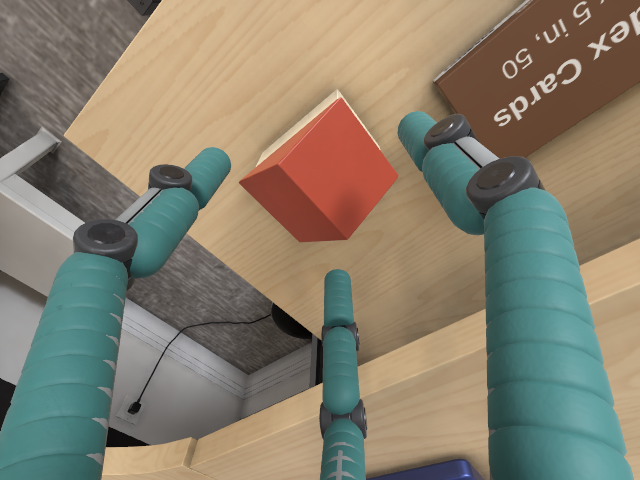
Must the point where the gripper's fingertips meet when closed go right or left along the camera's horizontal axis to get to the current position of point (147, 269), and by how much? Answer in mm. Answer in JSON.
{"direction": "left", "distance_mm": 51}

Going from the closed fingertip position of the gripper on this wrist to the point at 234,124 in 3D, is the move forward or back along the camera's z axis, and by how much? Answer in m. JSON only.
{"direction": "forward", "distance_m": 0.070}

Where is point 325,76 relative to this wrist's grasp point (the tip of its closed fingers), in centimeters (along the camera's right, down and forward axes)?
(0.3, -8.8, 5.0)

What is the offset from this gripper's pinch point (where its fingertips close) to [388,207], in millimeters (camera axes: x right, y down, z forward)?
(54, -9, 104)

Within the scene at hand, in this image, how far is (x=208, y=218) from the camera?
0.923 ft

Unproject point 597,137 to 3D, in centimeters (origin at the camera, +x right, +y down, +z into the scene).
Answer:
(19.2, -7.1, 23.3)

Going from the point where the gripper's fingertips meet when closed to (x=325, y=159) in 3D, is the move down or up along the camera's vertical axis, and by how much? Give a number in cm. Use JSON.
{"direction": "up", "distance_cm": 2.5}

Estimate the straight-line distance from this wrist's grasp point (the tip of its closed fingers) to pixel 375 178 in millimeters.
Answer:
45

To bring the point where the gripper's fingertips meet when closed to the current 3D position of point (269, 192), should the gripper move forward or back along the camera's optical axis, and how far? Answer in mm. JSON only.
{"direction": "forward", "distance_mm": 28}

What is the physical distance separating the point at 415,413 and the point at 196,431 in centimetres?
122.8

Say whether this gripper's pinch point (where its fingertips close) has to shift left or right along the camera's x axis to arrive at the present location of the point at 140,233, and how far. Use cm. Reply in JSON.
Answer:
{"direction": "left", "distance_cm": 5.2}

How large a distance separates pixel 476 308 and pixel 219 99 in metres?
0.294

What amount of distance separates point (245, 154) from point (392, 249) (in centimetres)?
14.5

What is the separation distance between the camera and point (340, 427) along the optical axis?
129mm

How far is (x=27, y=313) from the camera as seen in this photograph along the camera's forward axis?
3.268 feet

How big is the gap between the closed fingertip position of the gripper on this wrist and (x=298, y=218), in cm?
3.7

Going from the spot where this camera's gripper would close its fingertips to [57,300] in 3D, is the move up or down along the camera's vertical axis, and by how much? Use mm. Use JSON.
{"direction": "down", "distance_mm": 30}

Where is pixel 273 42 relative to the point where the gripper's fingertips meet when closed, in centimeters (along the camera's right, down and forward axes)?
(-2.9, -10.4, 4.0)

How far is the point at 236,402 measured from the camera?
1.401 meters

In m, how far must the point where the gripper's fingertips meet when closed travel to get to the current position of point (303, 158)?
0.026
